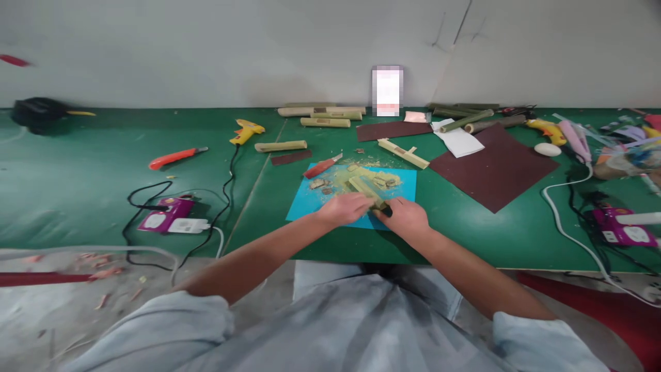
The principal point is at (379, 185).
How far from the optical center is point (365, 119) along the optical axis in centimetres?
54.7

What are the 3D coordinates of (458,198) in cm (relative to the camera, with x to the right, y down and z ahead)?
(19.4, 4.3, 40.1)

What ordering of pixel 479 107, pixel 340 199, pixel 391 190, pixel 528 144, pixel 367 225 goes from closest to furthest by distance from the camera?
pixel 340 199 → pixel 367 225 → pixel 391 190 → pixel 528 144 → pixel 479 107

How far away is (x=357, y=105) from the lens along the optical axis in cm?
52.6

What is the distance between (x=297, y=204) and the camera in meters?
0.410

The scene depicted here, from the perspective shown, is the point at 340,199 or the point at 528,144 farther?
the point at 528,144

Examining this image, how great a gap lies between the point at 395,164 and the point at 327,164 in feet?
0.603

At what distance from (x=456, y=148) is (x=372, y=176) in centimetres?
26.3

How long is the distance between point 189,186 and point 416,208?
609mm

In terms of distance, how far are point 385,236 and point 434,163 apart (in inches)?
11.05

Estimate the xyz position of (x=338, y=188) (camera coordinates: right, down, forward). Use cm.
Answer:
(-10.5, 1.0, 42.4)

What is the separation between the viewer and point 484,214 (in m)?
0.383

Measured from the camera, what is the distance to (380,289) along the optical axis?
1.206 feet

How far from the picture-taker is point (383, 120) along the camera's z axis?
539mm

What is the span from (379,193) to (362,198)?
0.268ft

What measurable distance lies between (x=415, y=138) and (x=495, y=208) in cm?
32.6

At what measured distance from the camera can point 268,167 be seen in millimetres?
466

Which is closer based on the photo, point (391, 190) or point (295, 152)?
point (391, 190)

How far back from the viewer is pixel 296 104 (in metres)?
0.550

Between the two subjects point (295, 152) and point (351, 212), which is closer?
point (351, 212)

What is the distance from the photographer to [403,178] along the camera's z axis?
1.404ft

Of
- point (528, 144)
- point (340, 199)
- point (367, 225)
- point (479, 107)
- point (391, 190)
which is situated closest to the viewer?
point (340, 199)

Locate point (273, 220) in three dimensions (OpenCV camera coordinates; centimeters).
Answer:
(-25.0, 11.2, 39.1)
